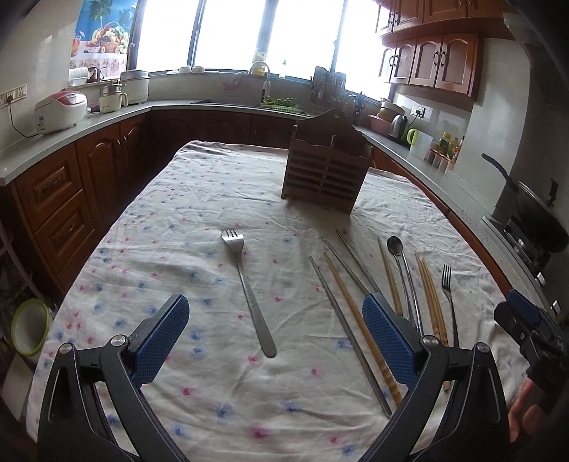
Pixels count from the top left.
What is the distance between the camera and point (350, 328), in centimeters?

The depth of point (350, 328) is 21.1 centimeters.

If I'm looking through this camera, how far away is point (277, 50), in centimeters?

Point (277, 50) is at a depth of 146.8 centimeters.

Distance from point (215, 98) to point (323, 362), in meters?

The distance from point (323, 362) to point (215, 98) is 1.970 meters.

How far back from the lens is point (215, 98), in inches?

The distance from the camera to point (215, 98) is 62.2 inches.

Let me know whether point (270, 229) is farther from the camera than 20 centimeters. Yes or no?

Yes

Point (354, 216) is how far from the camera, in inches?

Point (354, 216) appears at a camera distance of 16.1 inches.

